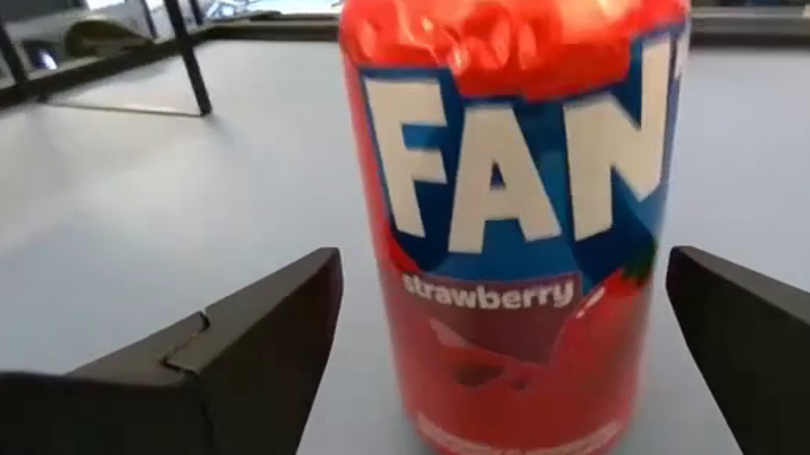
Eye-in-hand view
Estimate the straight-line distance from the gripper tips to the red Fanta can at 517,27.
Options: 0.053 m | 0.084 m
0.053 m
